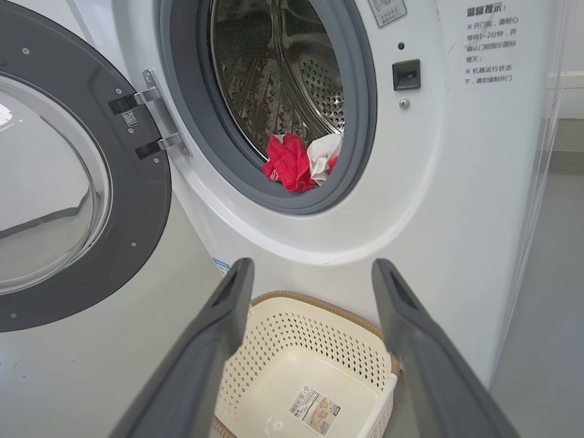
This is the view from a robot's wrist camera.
(1) What's the camera depth reading for the spot at pixel (578, 56)? A rough figure will do. Spell it out.
Solution: eighty-five centimetres
(2) I'd like the distance from the camera to the Chinese notice at (490, 43). A rough figure will do. Spell it out.
Solution: nineteen centimetres
(3) Camera-to-washing machine at (450, 182) range? A rough figure will do. Spell it out.
Solution: twenty-six centimetres
(4) Along the camera's viewing axis, how much farther is the basket at (278, 365) than the spot at pixel (293, 256)? A rough figure will do. Spell it out.
Solution: nine centimetres
(5) Figure out whether the paper label at (316, 410) or the spot at pixel (386, 293) is nearer the camera.
Solution: the spot at pixel (386, 293)
(6) How far does the spot at pixel (308, 374) lie from the point of view of this shot? A rough figure will do. Spell it out.
Solution: fifty-four centimetres
